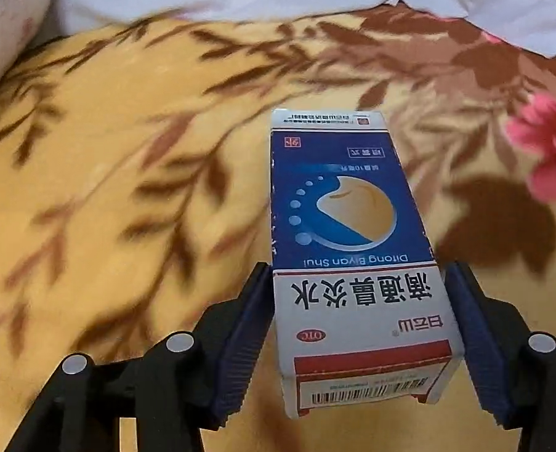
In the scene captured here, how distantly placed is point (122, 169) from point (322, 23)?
27.3 cm

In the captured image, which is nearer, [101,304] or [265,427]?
[265,427]

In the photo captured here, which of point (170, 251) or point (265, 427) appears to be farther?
point (170, 251)

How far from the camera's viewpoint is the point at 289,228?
11.7 cm

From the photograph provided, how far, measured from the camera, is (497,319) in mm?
79

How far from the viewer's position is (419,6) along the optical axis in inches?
15.36

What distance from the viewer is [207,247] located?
23.7 cm

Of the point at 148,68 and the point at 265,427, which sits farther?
the point at 148,68

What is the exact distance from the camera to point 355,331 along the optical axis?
93 millimetres

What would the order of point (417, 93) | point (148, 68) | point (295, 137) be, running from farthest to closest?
1. point (148, 68)
2. point (417, 93)
3. point (295, 137)

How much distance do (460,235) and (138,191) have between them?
227 mm

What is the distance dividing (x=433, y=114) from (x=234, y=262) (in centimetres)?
20.4

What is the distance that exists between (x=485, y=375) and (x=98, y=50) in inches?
20.33

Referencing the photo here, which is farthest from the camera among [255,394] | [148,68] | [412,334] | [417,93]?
[148,68]

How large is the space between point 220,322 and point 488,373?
0.07m

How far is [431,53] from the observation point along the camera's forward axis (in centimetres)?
35.0

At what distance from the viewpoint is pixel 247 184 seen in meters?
0.26

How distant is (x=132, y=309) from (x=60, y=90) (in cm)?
30.7

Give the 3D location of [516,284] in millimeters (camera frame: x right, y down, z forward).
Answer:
(145, 41, 200)

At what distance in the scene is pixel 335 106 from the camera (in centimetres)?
30.6

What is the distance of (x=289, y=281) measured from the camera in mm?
104

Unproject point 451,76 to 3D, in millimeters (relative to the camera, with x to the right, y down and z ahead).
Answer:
(169, -148, 326)

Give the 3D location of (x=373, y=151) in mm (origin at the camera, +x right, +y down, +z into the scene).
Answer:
(36, -28, 138)
